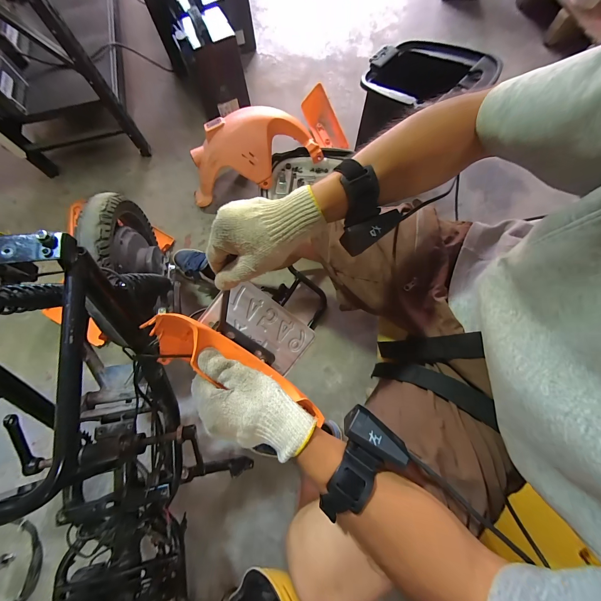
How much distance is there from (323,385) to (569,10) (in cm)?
191.1

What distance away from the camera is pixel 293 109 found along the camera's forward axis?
1.06 m

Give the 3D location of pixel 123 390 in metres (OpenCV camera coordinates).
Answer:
(-0.360, 0.184, 0.535)

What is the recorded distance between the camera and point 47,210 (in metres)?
0.97

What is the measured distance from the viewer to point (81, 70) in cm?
72.1

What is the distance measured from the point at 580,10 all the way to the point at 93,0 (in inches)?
76.54

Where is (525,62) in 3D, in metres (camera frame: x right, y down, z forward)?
(1.084, -1.144, 1.263)

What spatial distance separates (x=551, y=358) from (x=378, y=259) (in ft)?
0.78

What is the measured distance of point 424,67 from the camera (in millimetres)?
687

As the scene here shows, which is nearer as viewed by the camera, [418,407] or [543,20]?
[418,407]

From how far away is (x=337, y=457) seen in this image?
27.0 centimetres

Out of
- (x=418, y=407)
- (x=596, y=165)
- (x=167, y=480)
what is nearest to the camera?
(x=596, y=165)

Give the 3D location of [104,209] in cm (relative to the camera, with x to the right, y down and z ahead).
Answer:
(-39.3, -18.3, 52.7)

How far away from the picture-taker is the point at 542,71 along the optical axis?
210 millimetres

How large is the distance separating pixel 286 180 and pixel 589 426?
0.83m

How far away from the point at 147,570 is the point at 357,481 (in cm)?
48.4

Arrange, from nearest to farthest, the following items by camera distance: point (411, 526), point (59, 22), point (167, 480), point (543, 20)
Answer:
point (411, 526), point (167, 480), point (59, 22), point (543, 20)

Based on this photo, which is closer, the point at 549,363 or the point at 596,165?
the point at 596,165

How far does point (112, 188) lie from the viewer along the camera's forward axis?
3.161 ft

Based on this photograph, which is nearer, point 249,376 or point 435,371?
point 249,376

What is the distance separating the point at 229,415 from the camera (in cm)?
26.5

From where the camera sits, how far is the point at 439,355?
14.80 inches

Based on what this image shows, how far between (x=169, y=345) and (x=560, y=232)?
47.0cm
